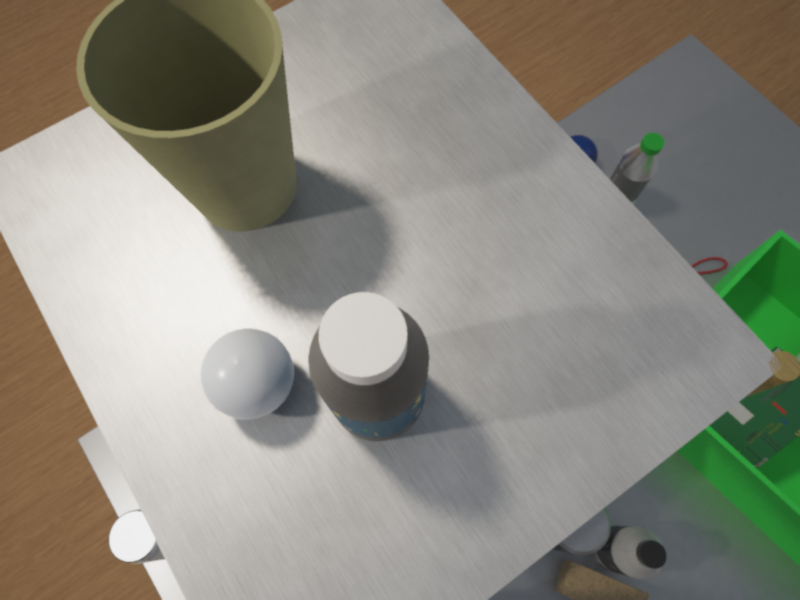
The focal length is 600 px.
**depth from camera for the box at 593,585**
29.7 inches

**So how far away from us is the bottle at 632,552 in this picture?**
27.4 inches

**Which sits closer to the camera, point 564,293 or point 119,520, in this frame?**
point 564,293

